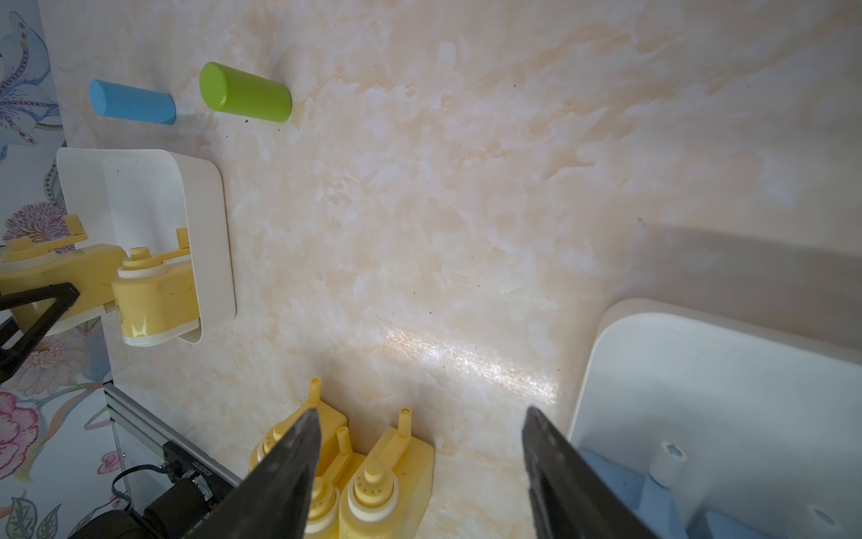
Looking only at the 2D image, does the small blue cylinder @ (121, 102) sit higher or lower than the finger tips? higher
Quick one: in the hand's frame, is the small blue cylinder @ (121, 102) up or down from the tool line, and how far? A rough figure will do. 3 in up
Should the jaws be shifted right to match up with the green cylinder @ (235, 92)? no
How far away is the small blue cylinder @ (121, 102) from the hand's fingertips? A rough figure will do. approximately 15 in
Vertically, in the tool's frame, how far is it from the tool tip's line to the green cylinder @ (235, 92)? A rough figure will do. 4 in up
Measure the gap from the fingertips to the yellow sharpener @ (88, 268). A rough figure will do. approximately 14 in
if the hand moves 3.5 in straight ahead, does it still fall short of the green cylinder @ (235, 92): yes
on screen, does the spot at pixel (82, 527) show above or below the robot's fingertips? below
